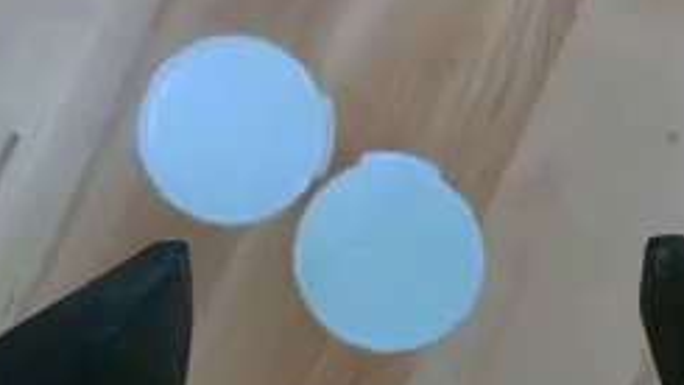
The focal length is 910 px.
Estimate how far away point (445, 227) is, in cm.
12.6
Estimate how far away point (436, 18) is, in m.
0.188
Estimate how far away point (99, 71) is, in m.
0.185
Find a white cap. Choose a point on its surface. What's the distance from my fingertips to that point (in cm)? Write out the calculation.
Where the fingertips would meet: pixel (419, 281), depth: about 11.0 cm
White cap: pixel (392, 230), depth: about 12.6 cm
Forward = object depth - fingertip depth = 12.6 - 11.0 = 1.6 cm
Right of the fingertips: about -0.2 cm
Down from the fingertips: about -0.4 cm
Straight-line distance = sqrt(forward^2 + right^2 + down^2) = sqrt(1.6^2 + (-0.2)^2 + (-0.4)^2) = 1.7 cm
